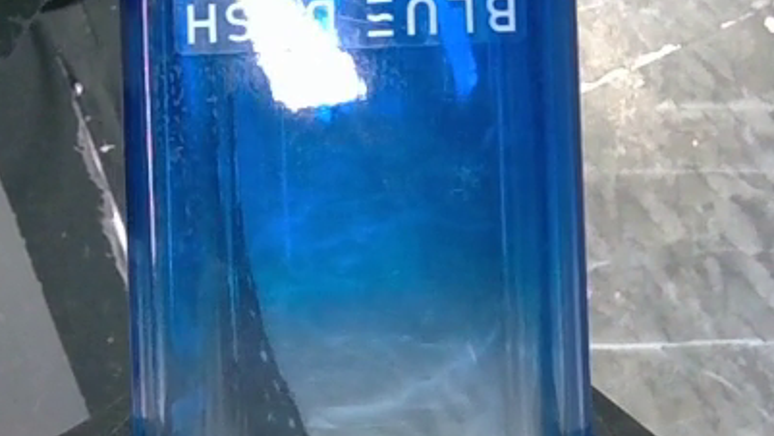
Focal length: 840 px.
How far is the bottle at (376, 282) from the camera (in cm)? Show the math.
Actual size ~ 5.8 cm
Edge pixels: (132, 291), (582, 275)
Size in the image = sqrt((582 - 132)**2 + (291 - 275)**2) = 450 px
Distance from the camera = focal length * actual size / size in the image = 840 * 5.8 / 450 = 10.8 cm
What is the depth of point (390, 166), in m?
0.11
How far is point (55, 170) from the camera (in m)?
0.43
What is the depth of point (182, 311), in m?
0.11
